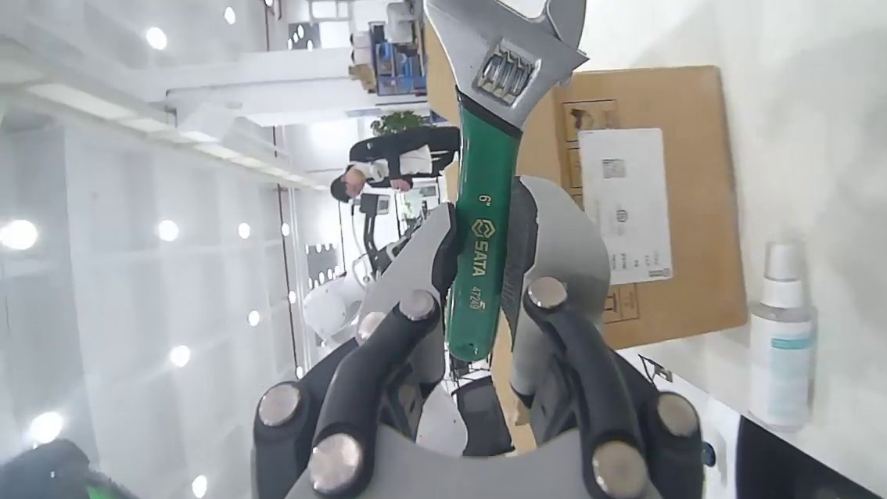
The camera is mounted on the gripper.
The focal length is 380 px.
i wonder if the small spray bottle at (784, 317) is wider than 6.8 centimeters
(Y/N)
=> N.
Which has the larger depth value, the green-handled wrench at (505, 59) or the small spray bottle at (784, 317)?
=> The more distant is the small spray bottle.
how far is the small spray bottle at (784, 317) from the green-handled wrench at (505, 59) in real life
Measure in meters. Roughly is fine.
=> About 0.28 meters, straight-line.
